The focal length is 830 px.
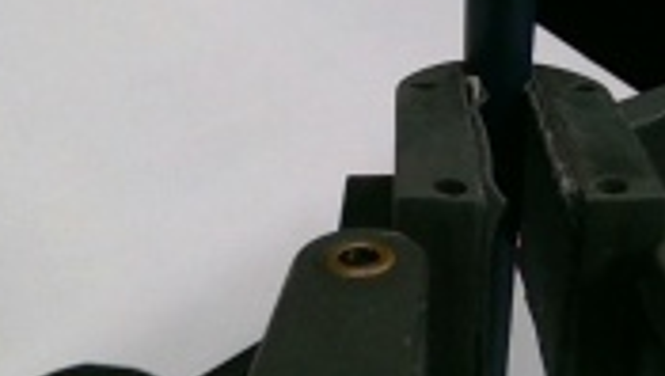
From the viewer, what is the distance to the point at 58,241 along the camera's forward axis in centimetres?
24.7

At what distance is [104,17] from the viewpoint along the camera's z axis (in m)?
0.335

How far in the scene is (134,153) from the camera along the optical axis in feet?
0.934

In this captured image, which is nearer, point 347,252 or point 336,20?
point 347,252

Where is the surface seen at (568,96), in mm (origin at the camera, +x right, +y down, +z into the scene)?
(27, -10, 91)

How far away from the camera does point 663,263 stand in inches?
2.69

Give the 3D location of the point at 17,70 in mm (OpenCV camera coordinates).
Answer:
(-106, -41, 295)

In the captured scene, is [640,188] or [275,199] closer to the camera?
[640,188]

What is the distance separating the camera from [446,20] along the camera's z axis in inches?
17.65

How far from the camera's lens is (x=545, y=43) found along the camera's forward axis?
47.4cm

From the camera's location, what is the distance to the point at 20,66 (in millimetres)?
296

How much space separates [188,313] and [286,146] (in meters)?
0.091

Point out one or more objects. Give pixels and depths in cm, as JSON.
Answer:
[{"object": "pencil", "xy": [503, 5], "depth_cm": 8.5}]

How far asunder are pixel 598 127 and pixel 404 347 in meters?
0.037

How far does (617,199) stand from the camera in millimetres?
73

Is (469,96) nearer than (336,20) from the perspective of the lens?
Yes

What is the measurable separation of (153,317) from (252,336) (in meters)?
0.028

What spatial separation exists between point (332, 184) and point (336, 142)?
26mm
